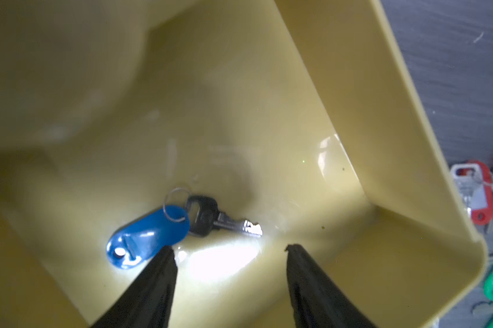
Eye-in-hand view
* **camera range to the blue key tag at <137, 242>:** 113 millimeters
